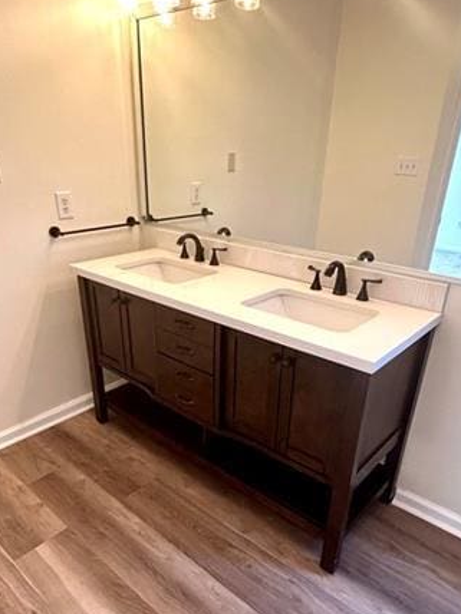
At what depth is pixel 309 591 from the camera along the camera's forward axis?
138 cm

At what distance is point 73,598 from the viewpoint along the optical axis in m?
1.33

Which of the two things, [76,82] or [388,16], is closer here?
[388,16]

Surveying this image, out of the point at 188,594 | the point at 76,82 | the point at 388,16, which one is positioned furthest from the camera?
the point at 76,82

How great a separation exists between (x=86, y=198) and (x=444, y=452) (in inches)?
74.5

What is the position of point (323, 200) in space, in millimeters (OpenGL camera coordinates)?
(358, 393, -1841)

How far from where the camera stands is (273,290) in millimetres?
1765

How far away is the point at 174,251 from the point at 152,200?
0.30 metres

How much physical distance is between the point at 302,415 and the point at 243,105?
4.52 ft

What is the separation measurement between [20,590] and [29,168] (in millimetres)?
1628

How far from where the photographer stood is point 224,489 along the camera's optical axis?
71.6 inches

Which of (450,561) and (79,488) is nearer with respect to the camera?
(450,561)

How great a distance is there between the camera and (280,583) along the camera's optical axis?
1.41 m

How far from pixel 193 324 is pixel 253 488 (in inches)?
29.4

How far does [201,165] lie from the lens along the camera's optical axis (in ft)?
7.40

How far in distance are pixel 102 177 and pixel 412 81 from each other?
138 cm

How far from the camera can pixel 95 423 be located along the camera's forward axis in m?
2.29

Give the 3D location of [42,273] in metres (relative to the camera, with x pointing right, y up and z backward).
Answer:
(-0.87, 0.14, -2.11)

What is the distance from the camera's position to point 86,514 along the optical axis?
5.51 ft

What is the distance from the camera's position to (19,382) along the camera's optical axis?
2125 mm

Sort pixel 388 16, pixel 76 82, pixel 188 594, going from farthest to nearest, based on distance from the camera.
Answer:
pixel 76 82 > pixel 388 16 > pixel 188 594

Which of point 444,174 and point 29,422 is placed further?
point 29,422

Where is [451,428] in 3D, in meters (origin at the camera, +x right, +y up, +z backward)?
(0.79, -0.45, -1.60)
